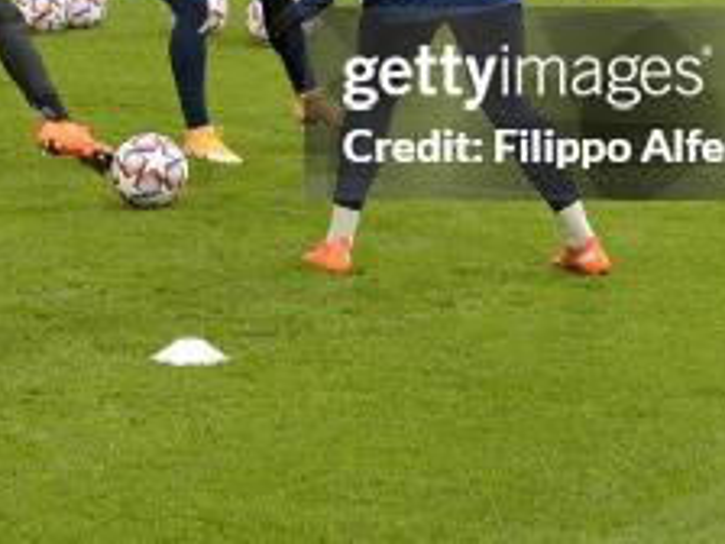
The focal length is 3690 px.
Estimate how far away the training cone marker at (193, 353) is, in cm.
1196.5
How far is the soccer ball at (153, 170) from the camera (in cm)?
1425.0
